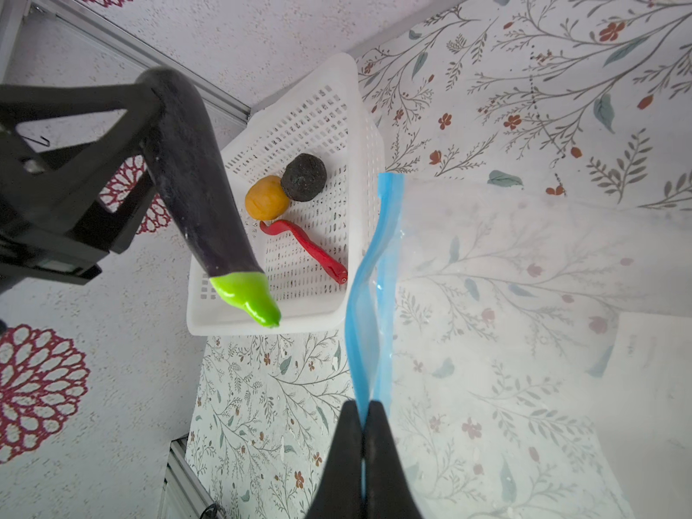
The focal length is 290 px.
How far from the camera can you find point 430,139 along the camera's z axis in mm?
325

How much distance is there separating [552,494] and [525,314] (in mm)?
122

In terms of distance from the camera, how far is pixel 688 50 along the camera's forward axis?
186 mm

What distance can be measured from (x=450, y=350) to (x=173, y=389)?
2.121 feet

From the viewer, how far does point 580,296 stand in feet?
0.691

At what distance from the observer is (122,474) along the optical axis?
61.5cm

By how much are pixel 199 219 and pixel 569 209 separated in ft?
0.879

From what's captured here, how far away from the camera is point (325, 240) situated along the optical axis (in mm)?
421

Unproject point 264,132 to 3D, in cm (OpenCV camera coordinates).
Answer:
(-11.1, -16.4, 40.3)

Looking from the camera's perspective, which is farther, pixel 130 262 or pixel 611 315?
pixel 130 262

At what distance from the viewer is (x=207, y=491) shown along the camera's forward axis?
1.758ft

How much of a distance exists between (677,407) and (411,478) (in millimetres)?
215

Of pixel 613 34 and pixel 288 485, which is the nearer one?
pixel 613 34

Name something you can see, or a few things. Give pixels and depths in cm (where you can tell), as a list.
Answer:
- yellow potato (268, 197): 44.9 cm
- red chilli (311, 247): 40.6 cm
- blue zipper (372, 251)

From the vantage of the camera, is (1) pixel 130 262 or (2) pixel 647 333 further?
(1) pixel 130 262

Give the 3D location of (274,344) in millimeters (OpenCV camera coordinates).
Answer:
(-112, 126, 472)

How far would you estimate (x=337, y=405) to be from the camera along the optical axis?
363 millimetres

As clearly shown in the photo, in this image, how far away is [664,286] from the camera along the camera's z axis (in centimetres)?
18.0
